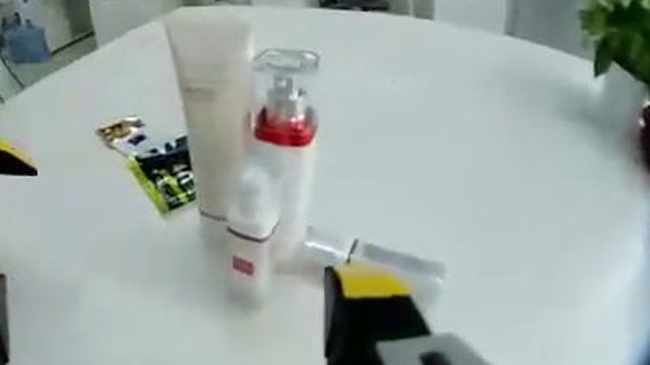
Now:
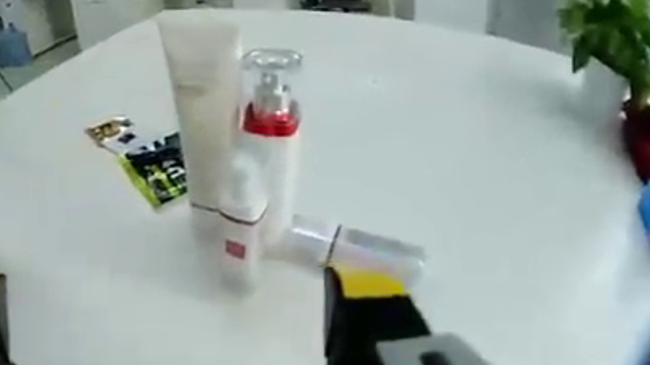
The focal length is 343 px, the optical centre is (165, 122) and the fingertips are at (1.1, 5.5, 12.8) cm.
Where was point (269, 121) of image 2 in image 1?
[283, 129]
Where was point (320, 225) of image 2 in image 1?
[335, 239]
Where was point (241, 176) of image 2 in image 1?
[251, 190]
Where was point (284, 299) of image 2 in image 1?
[295, 315]
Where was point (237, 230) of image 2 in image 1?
[245, 247]
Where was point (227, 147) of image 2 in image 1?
[238, 153]
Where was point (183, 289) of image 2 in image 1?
[189, 300]
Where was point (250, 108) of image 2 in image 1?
[262, 113]
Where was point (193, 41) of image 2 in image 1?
[203, 41]
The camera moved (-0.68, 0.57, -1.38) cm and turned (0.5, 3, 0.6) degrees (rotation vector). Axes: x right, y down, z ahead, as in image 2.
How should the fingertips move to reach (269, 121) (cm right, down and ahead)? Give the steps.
Same point in image 1: (283, 129)
Lens distortion: small
With the camera's turn undone = (283, 129) rotated by (-0.5, -3, -0.6) degrees = (263, 131)
Disparity in y = 131 - 121 = 10 px
Pixels from centre = 131 - 122 = 9 px
Depth = (focal length × move down - pixels from centre × move ahead) / disparity = (343 × 0.57 - 9 × (-1.38)) / 10 = (195.51 - (-12.42)) / 10 = 207.93 / 10 = 20.8 cm
Right of the camera ≈ 6.5 cm
Down from the camera ≈ -0.1 cm
Offset = (right, down, depth) - fingertips = (6.5, -0.1, 20.8) - (1.1, 5.5, 12.8) = (5.4, -5.6, 8.0) cm
Between the fingers? no
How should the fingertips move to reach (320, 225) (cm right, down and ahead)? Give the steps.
Same point in image 1: (335, 239)
Lens distortion: too large to triangulate
Depth by eye ≈ 25.7 cm
Right of the camera ≈ 13.0 cm
Down from the camera ≈ 8.7 cm
Offset = (right, down, depth) - fingertips = (13.0, 8.7, 25.7) - (1.1, 5.5, 12.8) = (11.9, 3.2, 12.9) cm
Between the fingers? no
